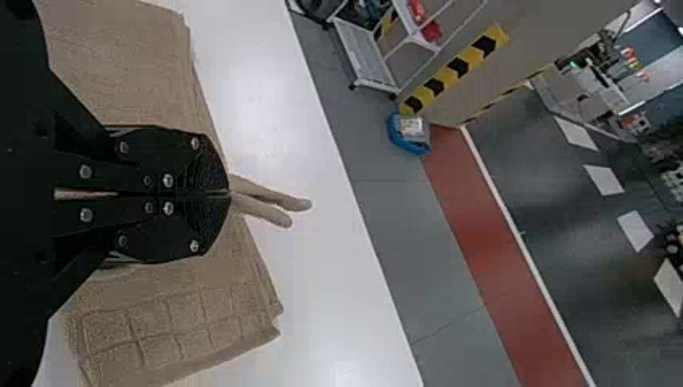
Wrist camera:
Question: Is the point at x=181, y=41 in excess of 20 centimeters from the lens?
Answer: Yes.

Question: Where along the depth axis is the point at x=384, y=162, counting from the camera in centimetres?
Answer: Roughly 206 centimeters.

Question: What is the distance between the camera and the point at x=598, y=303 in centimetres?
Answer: Roughly 321 centimeters.

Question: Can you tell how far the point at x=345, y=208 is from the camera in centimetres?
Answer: Roughly 50 centimeters.

